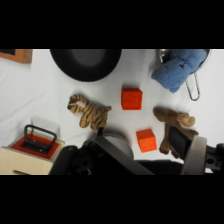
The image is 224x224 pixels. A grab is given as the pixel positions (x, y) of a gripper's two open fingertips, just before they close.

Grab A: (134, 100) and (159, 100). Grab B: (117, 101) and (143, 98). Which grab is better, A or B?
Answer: B

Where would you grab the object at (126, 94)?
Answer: [[118, 98], [142, 98]]

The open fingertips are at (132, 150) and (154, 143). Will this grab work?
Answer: No

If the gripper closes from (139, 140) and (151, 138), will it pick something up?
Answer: No

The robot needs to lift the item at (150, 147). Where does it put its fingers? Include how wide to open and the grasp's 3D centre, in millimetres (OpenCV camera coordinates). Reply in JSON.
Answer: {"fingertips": [[134, 141], [156, 137]], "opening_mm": 79, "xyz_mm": [122, 97, 446]}

